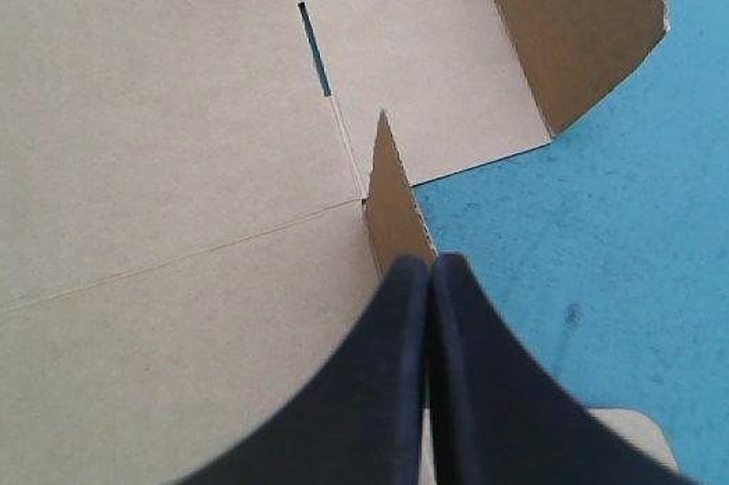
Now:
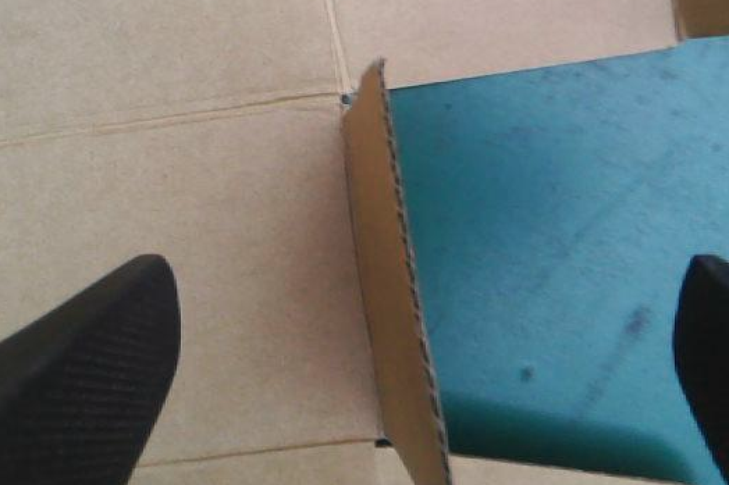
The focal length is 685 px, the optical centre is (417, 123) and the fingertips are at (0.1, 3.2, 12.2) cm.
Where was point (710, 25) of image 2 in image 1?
[562, 122]
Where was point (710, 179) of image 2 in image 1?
[592, 215]
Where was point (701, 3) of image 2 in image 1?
[554, 112]
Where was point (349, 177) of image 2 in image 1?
[373, 243]
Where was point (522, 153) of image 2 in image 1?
[476, 218]
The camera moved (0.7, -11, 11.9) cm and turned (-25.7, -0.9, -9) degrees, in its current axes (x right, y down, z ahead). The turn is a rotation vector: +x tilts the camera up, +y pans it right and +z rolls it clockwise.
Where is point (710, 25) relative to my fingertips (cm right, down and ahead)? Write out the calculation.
Match in image 1: (562, 122)
Lens distortion: small
Without the rotation = (562, 122) rotated by (25.7, 0.9, 9) degrees = (613, -179)
Disparity in y = -179 − 25 = -204 px
Pixels from centre = -179 − 123 = -302 px
Depth = (focal length × move down − pixels from centre × move ahead) ÷ disparity = (685 × (-11) − (-302) × 11.9) ÷ (-204) = (-7535 − (-3593.8)) ÷ (-204) = -3941.2 ÷ (-204) = 19.3 cm
Right of the camera = (x − centre x) × depth ÷ focal length = (710 − 417) × 19.3 ÷ 685 = 8.3 cm
Down from the camera = (y − centre y) × depth ÷ focal length = (25 − 123) × 19.3 ÷ 685 = -2.8 cm
From the fingertips = (right, down, depth) − fingertips = (8.3, -2.8, 19.3) − (0.1, 3.2, 12.2) = (8.2, -6.0, 7.1) cm
If I closed now, would that point be between the fingertips? no
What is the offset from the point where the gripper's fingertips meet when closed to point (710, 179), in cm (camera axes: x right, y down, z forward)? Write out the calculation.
Match in image 1: (592, 215)
Lens distortion: small
Without the rotation = (592, 215) rotated by (25.7, 0.9, 9) degrees = (617, -70)
Disparity in y = -70 − 179 = -249 px
Pixels from centre = -70 − 123 = -193 px
Depth = (focal length × move down − pixels from centre × move ahead) ÷ disparity = (685 × (-11) − (-193) × 11.9) ÷ (-249) = (-7535 − (-2296.7)) ÷ (-249) = -5238.3 ÷ (-249) = 21.0 cm
Right of the camera = (x − centre x) × depth ÷ focal length = (710 − 417) × 21.0 ÷ 685 = 9.0 cm
Down from the camera = (y − centre y) × depth ÷ focal length = (179 − 123) × 21.0 ÷ 685 = 1.7 cm
From the fingertips = (right, down, depth) − fingertips = (9.0, 1.7, 21.0) − (0.1, 3.2, 12.2) = (8.9, -1.5, 8.8) cm
If I closed now, would that point be between the fingertips? no
